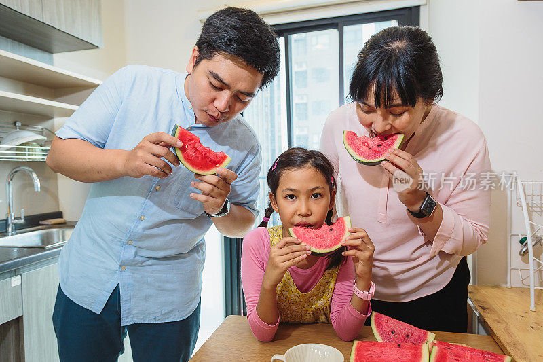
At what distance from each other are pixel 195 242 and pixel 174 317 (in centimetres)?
32

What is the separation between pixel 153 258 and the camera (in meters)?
1.55

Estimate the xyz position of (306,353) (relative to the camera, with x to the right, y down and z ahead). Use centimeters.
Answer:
(10, 50, 107)

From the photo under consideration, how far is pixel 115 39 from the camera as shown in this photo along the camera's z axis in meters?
4.09

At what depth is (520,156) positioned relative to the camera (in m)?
2.28

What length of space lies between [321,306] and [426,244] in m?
0.51

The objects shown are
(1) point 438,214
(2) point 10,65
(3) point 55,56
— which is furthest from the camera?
(3) point 55,56

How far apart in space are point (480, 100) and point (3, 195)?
354 cm

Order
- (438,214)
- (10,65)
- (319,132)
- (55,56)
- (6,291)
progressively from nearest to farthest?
(438,214) → (6,291) → (10,65) → (55,56) → (319,132)

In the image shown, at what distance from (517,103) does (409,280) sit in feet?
4.81

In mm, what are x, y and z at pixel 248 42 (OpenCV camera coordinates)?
(-83, -493, 1321)

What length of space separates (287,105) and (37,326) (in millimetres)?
2956

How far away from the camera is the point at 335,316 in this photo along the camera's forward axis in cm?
139

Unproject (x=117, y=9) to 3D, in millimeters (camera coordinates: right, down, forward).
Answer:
(-1705, -1904, 4113)

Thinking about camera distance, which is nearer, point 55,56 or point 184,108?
point 184,108

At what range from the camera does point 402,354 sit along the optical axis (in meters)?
1.10

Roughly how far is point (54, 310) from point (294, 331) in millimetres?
1036

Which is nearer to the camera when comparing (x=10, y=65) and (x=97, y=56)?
(x=10, y=65)

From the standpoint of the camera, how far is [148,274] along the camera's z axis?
5.01 ft

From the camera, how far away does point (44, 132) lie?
3.29 m

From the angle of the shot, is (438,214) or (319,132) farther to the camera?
(319,132)

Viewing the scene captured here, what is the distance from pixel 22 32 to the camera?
281cm

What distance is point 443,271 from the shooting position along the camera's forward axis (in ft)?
5.14
